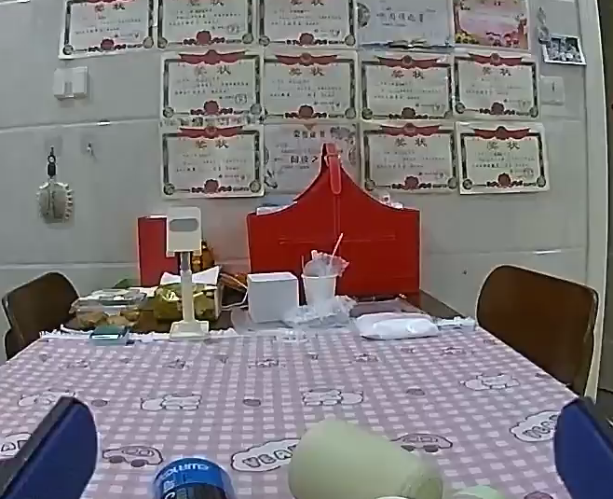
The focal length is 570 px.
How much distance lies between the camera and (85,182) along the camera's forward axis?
4.935 ft

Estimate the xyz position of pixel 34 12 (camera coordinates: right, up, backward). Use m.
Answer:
(-0.795, 0.684, -1.443)

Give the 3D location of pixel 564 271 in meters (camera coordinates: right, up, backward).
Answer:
(0.778, -0.070, -1.622)

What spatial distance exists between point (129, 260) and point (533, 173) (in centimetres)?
117.5

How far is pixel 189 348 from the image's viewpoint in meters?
0.952

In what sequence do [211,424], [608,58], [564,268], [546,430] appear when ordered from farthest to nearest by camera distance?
[608,58], [564,268], [211,424], [546,430]

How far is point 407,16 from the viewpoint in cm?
151.6

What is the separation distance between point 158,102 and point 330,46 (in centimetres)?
49.2

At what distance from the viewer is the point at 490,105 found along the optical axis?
155.6 centimetres

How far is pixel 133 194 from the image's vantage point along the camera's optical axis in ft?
4.976

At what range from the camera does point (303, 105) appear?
59.99 inches

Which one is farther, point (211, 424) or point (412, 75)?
point (412, 75)

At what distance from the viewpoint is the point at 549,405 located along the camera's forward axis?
639 millimetres

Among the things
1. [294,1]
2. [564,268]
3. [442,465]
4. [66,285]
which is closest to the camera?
[442,465]

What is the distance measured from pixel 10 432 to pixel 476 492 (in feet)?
1.676

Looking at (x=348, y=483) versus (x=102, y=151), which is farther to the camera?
(x=102, y=151)

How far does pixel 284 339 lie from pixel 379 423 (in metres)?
0.399

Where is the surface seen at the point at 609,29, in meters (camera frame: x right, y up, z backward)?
(1.382, 1.003, -2.232)

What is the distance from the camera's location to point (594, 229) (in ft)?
5.301

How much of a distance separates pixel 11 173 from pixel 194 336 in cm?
88.3

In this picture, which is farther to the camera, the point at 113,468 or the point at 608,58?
the point at 608,58

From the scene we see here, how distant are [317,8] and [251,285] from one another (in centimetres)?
82.5

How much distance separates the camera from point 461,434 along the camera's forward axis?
59.0cm
